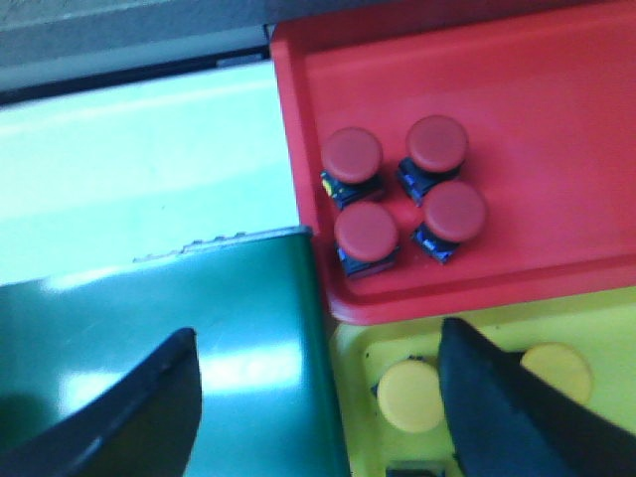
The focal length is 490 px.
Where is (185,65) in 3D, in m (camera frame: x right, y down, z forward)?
(-0.110, -0.138, 0.419)

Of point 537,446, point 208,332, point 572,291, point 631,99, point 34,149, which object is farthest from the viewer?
point 34,149

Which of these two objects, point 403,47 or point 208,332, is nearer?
point 208,332

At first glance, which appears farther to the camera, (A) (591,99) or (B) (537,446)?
(A) (591,99)

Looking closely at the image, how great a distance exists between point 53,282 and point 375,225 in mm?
200

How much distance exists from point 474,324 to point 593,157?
15.7cm

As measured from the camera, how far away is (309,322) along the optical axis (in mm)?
288

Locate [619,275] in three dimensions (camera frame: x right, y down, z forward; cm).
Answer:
(19.5, 3.1, 31.7)

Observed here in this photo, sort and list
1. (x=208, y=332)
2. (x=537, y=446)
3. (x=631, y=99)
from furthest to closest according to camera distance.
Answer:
(x=631, y=99)
(x=208, y=332)
(x=537, y=446)

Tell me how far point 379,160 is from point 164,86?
218mm

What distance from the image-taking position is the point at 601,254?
1.144ft

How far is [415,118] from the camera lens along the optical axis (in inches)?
15.31

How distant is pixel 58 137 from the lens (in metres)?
0.413

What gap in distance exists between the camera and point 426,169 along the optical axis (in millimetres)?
303

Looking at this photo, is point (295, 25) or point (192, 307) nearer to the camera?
point (192, 307)

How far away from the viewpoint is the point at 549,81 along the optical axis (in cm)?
38.8

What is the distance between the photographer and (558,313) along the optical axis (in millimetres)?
340

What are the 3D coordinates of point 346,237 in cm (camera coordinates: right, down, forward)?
(1.9, 0.6, 29.1)

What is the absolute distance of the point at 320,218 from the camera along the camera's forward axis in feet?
1.139

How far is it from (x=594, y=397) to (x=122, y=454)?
34.2 centimetres

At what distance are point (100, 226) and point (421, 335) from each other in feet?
0.851

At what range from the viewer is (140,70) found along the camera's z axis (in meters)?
0.419

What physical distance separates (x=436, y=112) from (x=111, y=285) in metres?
0.269
